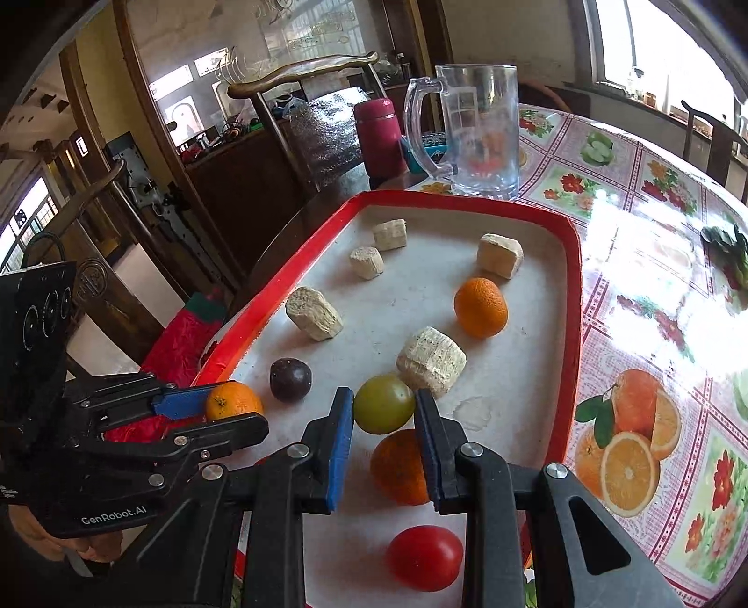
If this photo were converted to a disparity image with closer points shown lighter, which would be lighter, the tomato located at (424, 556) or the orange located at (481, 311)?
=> the tomato
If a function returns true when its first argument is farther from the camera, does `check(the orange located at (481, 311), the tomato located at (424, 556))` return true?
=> yes
